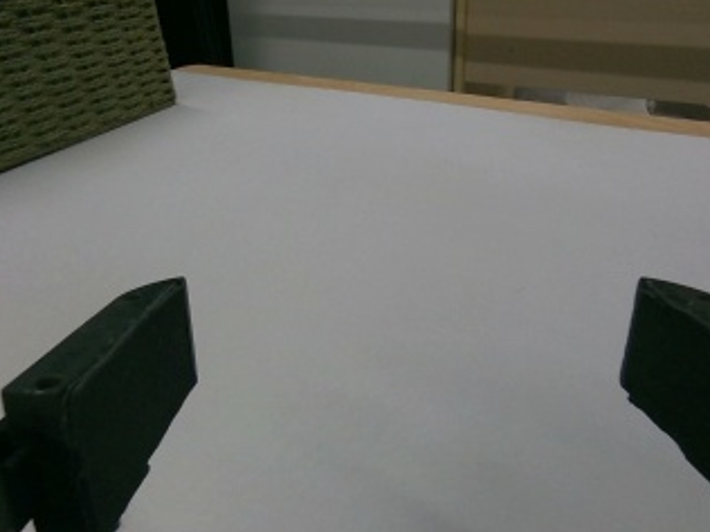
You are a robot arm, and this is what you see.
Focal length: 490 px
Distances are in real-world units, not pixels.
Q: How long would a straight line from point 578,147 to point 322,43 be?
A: 148.6 centimetres
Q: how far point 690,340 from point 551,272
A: 15.9 centimetres
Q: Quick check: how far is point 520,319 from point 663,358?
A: 12.5 centimetres
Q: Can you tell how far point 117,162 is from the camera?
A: 38.1 centimetres
